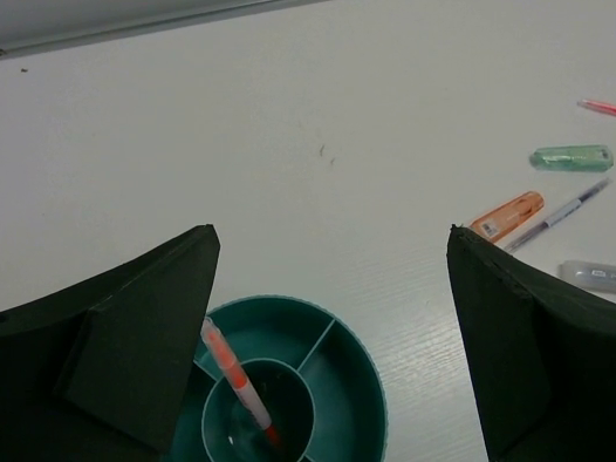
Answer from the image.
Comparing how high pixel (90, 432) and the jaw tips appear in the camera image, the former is lower.
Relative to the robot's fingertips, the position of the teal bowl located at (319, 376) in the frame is lower.
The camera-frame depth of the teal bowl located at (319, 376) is 325 millimetres.
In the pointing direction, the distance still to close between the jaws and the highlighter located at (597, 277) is 118 millimetres.
